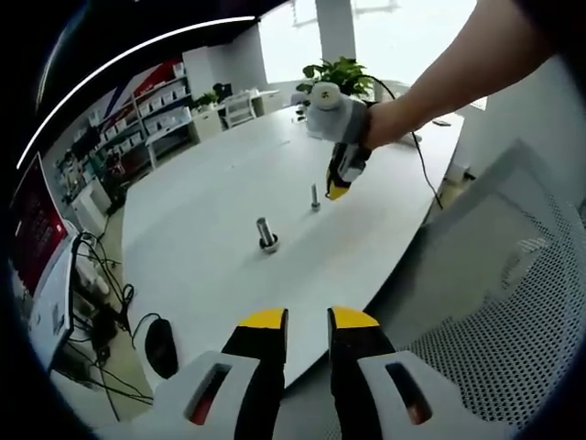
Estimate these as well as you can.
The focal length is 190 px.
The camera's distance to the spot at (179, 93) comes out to 132 in.
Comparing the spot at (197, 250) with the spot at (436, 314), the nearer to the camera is the spot at (436, 314).
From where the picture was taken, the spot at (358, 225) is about 15 in away.
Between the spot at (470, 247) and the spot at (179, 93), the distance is 226 in.
